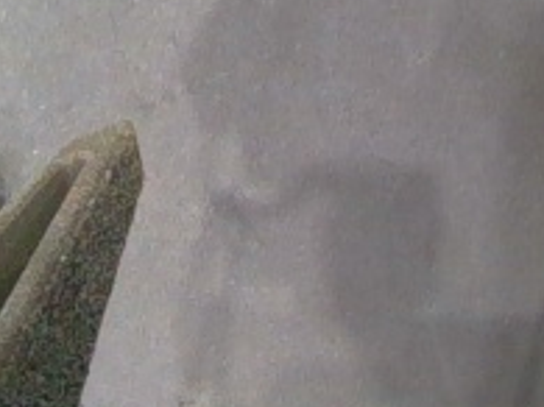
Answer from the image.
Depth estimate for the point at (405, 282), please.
approximately 28 cm

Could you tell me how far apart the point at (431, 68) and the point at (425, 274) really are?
approximately 7 cm

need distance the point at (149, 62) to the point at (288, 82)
approximately 4 cm

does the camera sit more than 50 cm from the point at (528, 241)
no

